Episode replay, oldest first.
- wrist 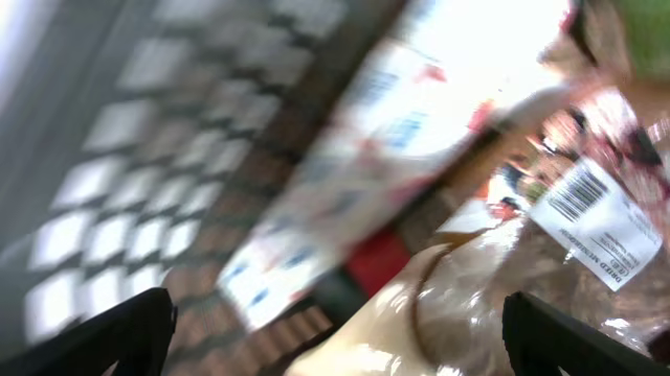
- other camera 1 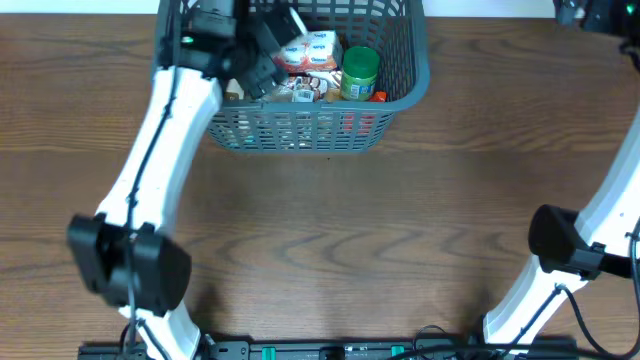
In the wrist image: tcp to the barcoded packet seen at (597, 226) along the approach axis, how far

About 6.6 centimetres

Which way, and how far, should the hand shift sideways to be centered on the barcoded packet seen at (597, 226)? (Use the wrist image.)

Right by 12.5 centimetres

